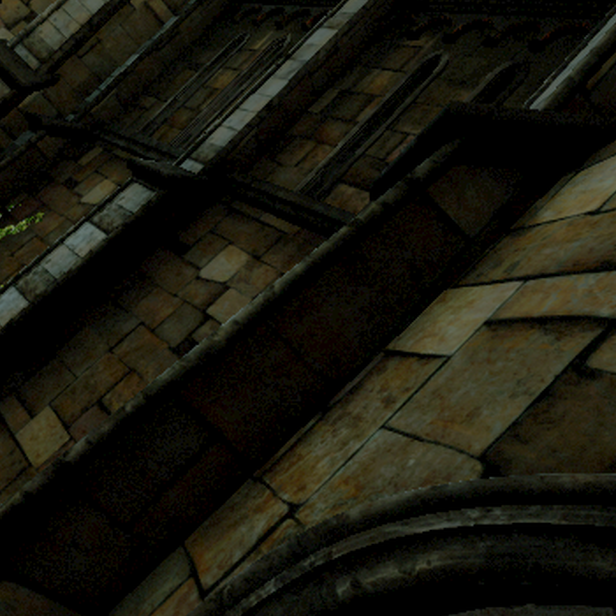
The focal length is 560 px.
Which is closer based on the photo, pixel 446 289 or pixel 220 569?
pixel 220 569

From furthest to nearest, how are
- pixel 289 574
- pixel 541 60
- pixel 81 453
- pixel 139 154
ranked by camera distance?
pixel 139 154 > pixel 541 60 > pixel 81 453 > pixel 289 574

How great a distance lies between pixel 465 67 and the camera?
6.85 metres

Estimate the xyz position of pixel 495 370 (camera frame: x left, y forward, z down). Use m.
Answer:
(-0.60, 1.98, 0.22)

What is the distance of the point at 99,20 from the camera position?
29.8 feet

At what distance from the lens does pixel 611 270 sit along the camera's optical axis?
206cm

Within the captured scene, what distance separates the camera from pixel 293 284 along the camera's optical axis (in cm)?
258

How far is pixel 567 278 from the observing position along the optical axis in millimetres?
2204

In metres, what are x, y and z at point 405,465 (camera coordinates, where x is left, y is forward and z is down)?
(-0.30, 1.83, 0.51)

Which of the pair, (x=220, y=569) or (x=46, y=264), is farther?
(x=46, y=264)

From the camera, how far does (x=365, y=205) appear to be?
6.08 metres

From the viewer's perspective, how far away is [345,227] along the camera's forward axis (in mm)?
2710

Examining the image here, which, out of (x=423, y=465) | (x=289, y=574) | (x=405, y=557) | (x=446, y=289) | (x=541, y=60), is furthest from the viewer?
(x=541, y=60)

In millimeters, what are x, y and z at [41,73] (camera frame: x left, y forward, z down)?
(4262, 8690, -3704)

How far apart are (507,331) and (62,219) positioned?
714 cm

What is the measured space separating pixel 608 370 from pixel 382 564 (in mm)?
815

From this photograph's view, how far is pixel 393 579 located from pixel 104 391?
4.45 meters

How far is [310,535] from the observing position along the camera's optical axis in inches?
63.9

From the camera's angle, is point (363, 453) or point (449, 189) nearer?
point (363, 453)

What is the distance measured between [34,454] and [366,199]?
421 centimetres

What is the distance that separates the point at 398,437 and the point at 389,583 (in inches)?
24.9

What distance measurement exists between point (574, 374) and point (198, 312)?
14.4 ft

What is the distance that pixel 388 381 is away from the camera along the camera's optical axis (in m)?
2.45
